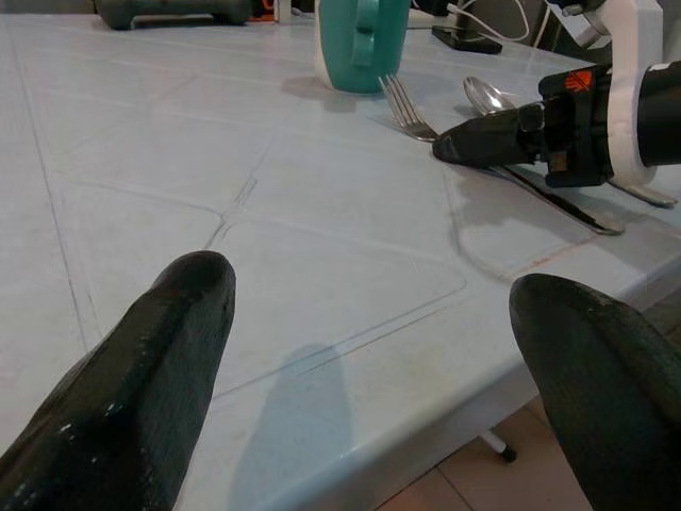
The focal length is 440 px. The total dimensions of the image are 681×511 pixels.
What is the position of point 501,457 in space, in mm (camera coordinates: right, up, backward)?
(329, -424, -882)

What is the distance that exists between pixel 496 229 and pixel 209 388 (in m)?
0.166

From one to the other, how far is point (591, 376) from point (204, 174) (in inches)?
8.32

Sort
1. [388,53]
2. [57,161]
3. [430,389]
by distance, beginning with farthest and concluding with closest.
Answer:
[388,53]
[57,161]
[430,389]

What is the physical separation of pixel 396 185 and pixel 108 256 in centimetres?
14.9

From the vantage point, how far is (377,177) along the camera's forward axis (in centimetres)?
24.8

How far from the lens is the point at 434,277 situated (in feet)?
0.582

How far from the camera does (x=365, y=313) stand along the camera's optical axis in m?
0.157

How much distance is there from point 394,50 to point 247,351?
301 millimetres

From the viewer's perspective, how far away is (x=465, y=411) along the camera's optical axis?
135 millimetres

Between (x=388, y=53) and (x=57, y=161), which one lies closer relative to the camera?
(x=57, y=161)

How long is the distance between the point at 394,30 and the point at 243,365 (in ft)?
0.997

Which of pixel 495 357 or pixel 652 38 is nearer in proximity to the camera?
pixel 495 357

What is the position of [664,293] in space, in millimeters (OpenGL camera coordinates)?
(157, -20, -207)

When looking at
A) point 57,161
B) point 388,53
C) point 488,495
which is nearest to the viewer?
point 57,161

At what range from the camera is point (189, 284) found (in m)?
0.079

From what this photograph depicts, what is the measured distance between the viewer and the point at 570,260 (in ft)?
0.638

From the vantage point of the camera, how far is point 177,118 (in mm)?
301

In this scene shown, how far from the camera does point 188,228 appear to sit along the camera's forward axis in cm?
19.0

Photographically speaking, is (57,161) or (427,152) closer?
(57,161)

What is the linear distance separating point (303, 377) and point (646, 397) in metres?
0.093

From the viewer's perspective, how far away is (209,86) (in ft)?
1.205

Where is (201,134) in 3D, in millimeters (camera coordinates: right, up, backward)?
(-94, 78, -281)
